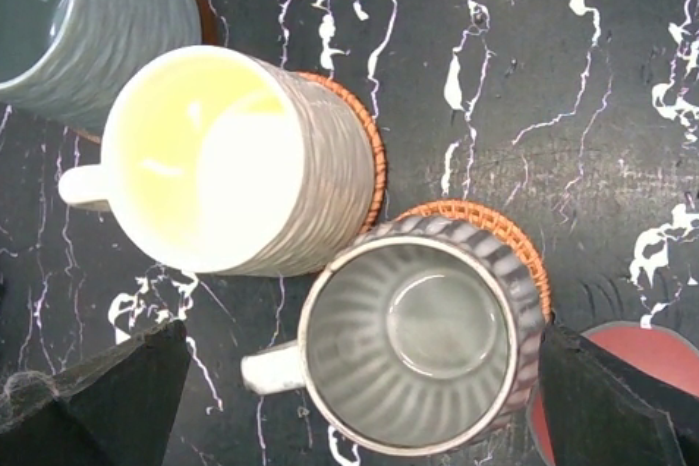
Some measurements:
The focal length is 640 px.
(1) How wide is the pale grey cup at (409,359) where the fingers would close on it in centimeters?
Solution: ~8.8 cm
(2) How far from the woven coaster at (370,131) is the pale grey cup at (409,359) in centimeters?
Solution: ~11.7 cm
